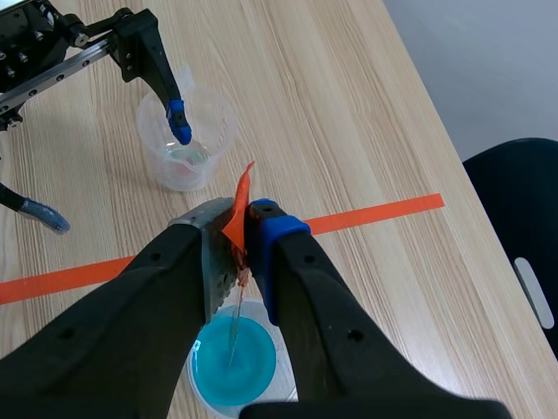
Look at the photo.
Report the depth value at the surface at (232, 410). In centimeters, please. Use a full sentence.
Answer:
The surface at (232, 410) has a depth from the camera of 36 cm.
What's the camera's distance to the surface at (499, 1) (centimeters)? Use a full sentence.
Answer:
Looking through the camera, the surface at (499, 1) is about 79 cm away.
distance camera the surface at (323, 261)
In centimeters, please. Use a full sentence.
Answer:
The camera sees the surface at (323, 261) at a depth of 9 cm.
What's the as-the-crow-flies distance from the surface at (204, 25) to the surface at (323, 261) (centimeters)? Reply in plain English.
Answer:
Straight-line distance, the surface at (204, 25) to the surface at (323, 261): 53 cm.
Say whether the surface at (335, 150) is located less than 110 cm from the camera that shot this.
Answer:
yes
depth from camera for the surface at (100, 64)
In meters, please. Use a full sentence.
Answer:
The camera sees the surface at (100, 64) at a depth of 0.47 m.
